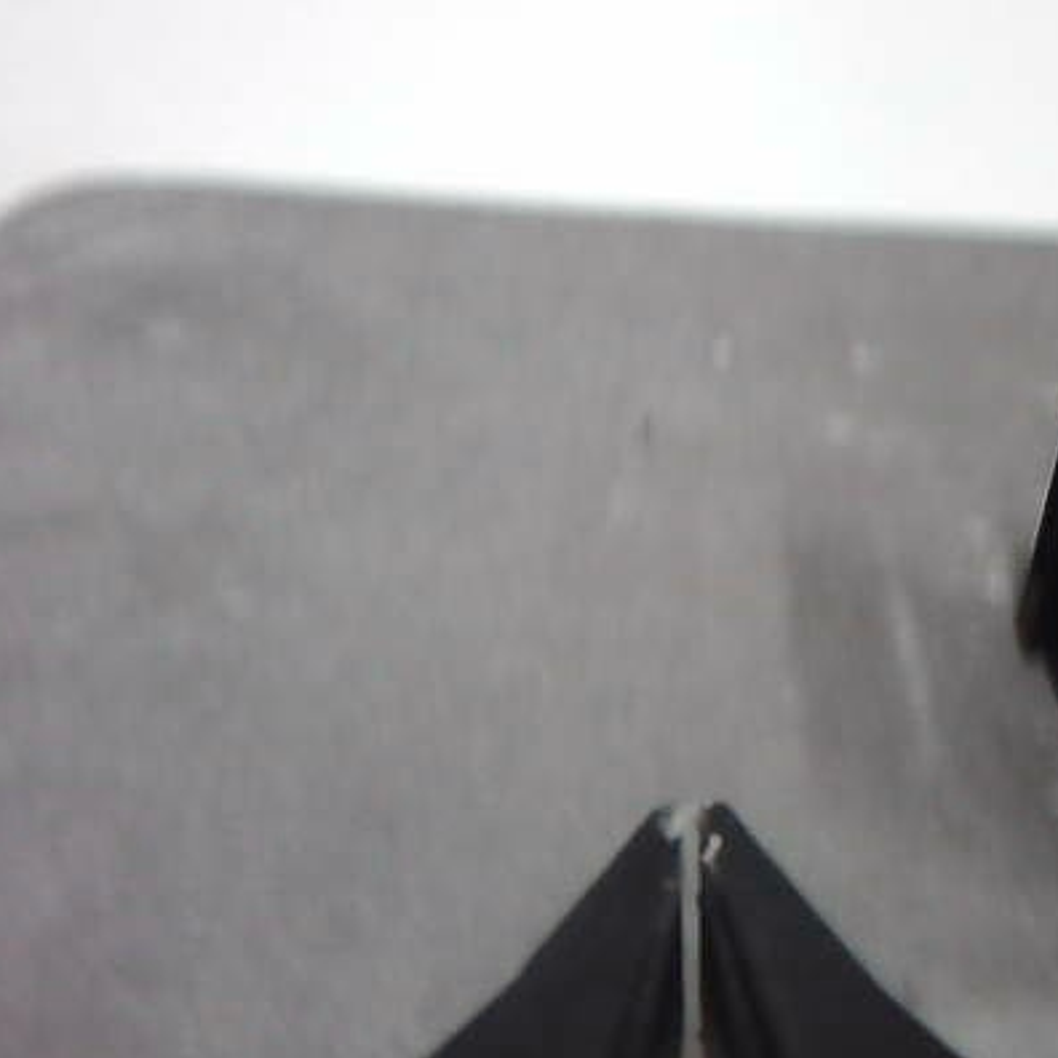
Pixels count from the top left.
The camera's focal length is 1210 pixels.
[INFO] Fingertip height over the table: 119 millimetres.
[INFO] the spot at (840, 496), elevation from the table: 0 millimetres.
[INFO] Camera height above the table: 210 millimetres.
